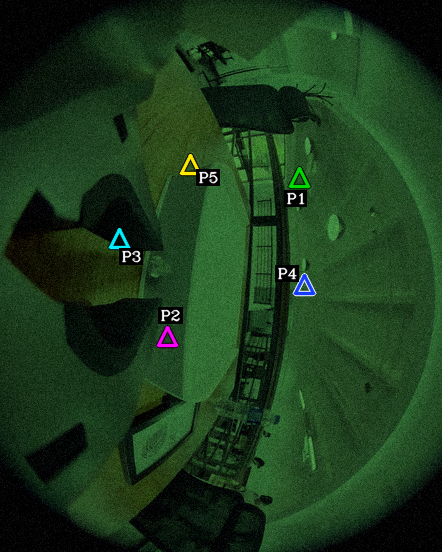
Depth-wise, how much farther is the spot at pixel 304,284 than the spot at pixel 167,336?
4.94m.

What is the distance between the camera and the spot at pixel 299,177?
3.88m.

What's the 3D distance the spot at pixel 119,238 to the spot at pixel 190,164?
0.21m.

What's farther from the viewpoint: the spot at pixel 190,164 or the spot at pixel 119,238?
The spot at pixel 190,164.

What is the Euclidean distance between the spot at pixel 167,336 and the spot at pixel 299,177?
6.19m.

